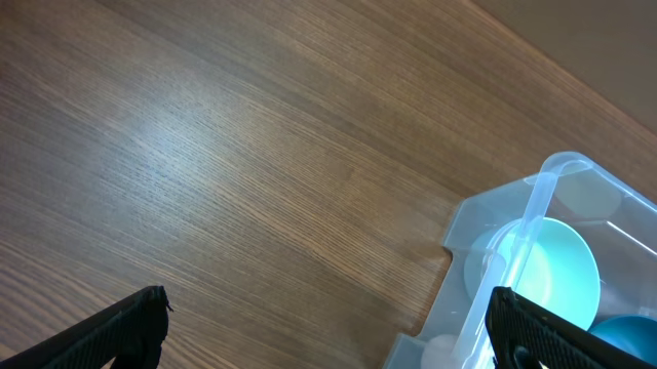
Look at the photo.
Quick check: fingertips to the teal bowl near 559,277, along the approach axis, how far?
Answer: 20.0cm.
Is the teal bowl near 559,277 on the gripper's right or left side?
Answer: Right.
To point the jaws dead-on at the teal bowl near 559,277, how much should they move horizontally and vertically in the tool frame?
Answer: Right by 24.3cm and down by 16.8cm.
